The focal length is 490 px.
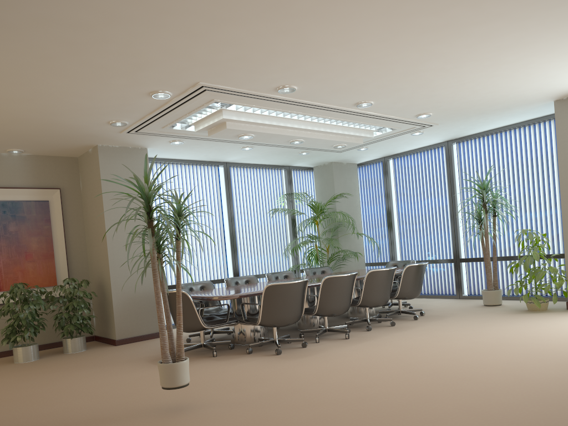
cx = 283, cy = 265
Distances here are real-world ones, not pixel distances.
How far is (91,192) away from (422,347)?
5482mm

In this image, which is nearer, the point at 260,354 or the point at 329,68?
the point at 329,68

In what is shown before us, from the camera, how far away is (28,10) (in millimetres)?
3427

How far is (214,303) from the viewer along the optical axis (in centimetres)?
753

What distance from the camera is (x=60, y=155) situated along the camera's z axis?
7.82m

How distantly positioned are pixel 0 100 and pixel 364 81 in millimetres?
3918

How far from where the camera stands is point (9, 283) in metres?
7.30

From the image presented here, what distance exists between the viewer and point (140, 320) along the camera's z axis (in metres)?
7.66

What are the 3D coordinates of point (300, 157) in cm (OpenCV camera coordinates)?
(34, -214, 977)

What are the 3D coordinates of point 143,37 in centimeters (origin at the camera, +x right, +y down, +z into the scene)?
(-114, -185, 398)

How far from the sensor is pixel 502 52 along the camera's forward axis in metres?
5.00

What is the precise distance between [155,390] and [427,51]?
4.21 meters

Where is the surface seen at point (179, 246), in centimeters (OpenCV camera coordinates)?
(-85, -15, 397)

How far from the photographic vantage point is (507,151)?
28.4 feet

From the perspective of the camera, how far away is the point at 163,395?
443 centimetres

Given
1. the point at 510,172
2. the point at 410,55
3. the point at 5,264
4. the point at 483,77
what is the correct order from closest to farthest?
the point at 410,55 < the point at 483,77 < the point at 5,264 < the point at 510,172

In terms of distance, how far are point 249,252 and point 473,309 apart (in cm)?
440

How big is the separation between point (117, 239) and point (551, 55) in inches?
241

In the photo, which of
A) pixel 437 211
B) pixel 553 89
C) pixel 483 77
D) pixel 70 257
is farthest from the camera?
pixel 437 211

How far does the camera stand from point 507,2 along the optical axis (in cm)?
392

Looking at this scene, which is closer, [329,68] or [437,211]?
[329,68]

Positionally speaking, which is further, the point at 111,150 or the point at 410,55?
the point at 111,150

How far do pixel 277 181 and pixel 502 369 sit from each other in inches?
279
